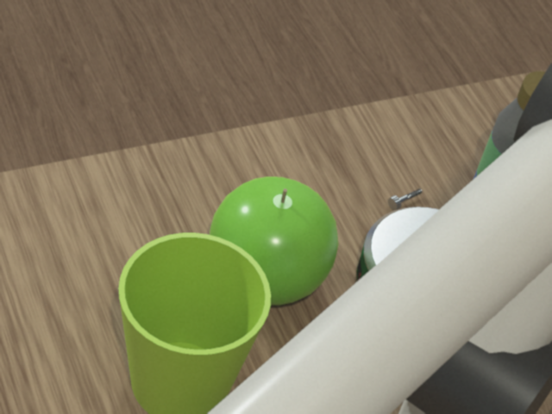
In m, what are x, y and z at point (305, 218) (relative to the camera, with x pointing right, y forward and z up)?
(0.018, 0.771, -0.007)

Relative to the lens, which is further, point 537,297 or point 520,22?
point 520,22

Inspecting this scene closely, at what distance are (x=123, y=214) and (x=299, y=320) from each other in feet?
0.445

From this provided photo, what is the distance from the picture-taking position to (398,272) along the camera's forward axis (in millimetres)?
492

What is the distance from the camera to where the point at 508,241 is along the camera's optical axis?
1.632 feet

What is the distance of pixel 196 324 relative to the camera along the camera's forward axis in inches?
30.31

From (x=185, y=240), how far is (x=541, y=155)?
0.874 feet

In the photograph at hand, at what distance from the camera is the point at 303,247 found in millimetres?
766

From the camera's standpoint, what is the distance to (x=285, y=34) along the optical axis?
7.606 feet

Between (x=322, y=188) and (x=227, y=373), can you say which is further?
(x=322, y=188)

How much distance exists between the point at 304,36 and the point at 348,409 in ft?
6.195

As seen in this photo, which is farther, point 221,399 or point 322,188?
point 322,188

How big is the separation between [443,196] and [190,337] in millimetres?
222

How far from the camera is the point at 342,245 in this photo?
85.5 cm

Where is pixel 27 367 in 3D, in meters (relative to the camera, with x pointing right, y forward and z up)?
(-0.144, 0.758, -0.093)

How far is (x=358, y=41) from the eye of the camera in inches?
91.87

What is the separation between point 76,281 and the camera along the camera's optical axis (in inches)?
31.64

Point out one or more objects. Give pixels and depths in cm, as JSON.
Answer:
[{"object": "bolt", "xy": [398, 202], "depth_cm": 87.6}]
